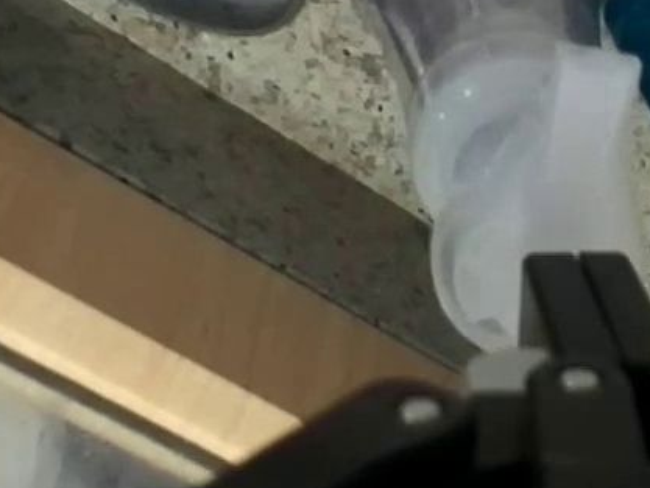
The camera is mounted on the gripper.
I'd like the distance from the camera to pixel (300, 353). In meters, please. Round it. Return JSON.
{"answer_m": 0.29}

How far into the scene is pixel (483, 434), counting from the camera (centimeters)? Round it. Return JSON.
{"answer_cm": 13}

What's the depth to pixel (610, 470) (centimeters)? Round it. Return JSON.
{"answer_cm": 10}

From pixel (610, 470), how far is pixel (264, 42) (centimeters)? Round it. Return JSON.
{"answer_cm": 28}

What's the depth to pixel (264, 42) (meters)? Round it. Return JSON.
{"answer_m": 0.37}

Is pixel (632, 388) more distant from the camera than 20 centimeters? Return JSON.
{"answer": false}

